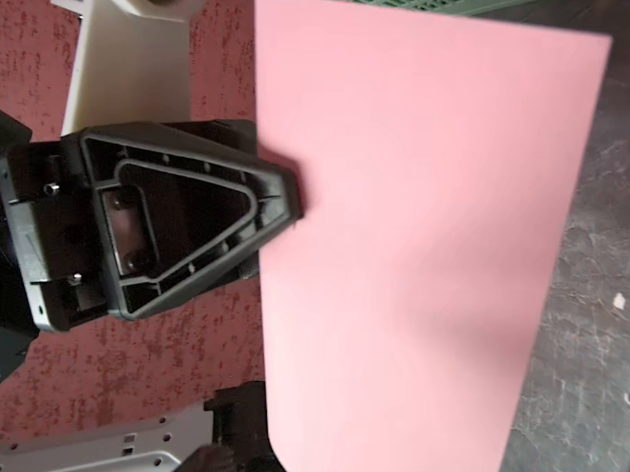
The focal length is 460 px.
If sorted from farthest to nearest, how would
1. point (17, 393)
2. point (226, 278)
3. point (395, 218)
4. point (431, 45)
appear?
point (17, 393), point (226, 278), point (395, 218), point (431, 45)

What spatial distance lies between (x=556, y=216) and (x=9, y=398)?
2.765 feet

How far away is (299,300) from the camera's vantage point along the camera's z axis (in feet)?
0.540

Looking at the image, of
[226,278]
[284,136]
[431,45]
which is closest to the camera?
[431,45]

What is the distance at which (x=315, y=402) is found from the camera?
0.171m

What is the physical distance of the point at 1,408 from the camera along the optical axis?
2.524ft

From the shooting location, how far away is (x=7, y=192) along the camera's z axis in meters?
0.185

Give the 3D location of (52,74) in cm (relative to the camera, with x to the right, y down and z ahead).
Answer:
(-30.6, -18.7, 64.3)

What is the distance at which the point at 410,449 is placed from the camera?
0.461ft

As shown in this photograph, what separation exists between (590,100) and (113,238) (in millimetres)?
158

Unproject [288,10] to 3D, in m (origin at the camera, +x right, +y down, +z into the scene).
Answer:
(-0.007, -0.062, 0.138)

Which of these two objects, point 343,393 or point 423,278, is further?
point 343,393

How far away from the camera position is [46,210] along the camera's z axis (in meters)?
0.185

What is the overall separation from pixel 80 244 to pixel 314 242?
3.61 inches

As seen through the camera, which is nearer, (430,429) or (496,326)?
(496,326)

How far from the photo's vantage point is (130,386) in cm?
79.9

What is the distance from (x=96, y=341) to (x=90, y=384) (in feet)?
0.215

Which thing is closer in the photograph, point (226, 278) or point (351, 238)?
point (351, 238)

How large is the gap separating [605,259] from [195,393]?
730 mm

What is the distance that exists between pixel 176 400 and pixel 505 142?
81.4 centimetres

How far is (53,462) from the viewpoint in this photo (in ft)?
1.457

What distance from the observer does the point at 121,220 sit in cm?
18.1

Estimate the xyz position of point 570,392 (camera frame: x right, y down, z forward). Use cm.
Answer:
(14.2, 8.2, 23.5)
